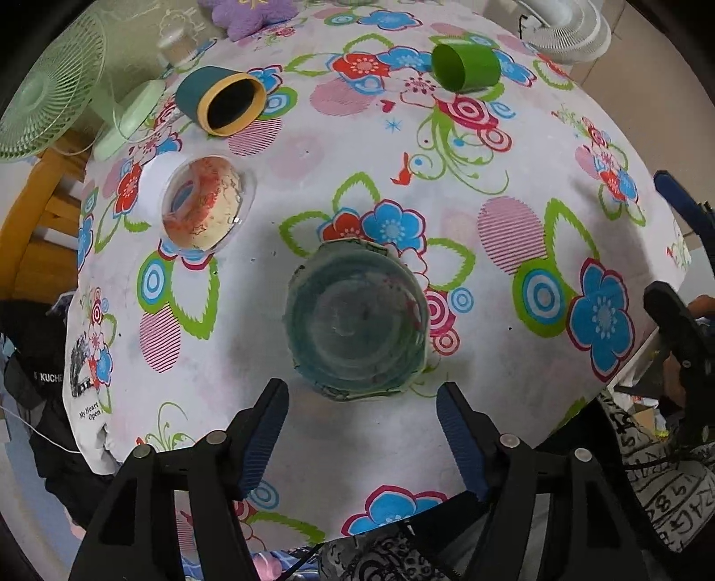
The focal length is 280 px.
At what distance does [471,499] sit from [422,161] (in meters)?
0.252

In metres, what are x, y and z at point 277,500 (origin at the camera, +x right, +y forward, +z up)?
(-0.062, 0.165, -0.142)

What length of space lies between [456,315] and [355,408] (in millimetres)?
87

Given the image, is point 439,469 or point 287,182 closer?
point 439,469

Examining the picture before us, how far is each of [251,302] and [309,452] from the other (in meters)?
0.111

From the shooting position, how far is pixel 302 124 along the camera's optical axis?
19.4 centimetres

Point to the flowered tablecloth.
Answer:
[514, 148]

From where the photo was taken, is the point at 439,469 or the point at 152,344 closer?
the point at 439,469

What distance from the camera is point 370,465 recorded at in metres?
0.163

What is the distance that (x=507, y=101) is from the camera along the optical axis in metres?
0.179

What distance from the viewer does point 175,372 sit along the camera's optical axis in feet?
0.603

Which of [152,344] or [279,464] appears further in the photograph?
[152,344]

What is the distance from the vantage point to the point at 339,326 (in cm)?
10.2

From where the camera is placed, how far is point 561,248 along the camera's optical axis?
6.42 inches

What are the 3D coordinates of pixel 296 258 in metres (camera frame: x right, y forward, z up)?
(-0.043, 0.182, 0.037)

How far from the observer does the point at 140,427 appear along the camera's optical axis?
183mm

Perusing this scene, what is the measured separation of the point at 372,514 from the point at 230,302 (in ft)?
0.607

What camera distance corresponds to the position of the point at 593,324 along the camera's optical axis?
0.507 ft

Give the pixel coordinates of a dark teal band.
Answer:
(357, 317)
